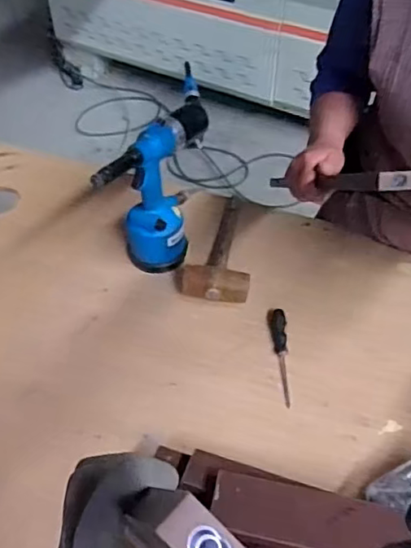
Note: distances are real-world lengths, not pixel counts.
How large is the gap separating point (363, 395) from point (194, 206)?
519mm

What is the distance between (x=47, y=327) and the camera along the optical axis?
1020mm

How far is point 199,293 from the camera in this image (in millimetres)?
1062

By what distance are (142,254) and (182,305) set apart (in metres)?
0.13

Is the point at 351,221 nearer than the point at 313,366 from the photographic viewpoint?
No

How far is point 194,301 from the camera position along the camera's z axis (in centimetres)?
107.6

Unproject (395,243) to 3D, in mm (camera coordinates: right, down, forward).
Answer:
(356, -56, 1108)

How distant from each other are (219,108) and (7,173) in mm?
1567

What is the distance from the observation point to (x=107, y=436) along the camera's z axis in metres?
0.89

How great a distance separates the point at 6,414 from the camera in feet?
2.95

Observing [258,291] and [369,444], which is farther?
[258,291]

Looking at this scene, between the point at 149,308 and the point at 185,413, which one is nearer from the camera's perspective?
the point at 185,413

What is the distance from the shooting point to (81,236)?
120.5 cm

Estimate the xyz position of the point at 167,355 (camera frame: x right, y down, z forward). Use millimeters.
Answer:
(-67, 144, 1002)

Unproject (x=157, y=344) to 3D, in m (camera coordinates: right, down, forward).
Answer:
(-0.086, 0.126, 1.016)

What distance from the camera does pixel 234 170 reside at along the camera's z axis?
2561 millimetres

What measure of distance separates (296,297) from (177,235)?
0.839 ft

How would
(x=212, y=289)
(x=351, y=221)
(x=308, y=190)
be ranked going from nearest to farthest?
(x=308, y=190)
(x=212, y=289)
(x=351, y=221)

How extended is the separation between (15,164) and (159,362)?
26.72 inches

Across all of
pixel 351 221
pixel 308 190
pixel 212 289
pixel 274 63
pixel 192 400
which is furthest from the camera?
pixel 274 63

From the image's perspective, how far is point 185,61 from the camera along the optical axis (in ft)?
8.54

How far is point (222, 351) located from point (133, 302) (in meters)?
0.20

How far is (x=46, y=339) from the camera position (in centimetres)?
100.0
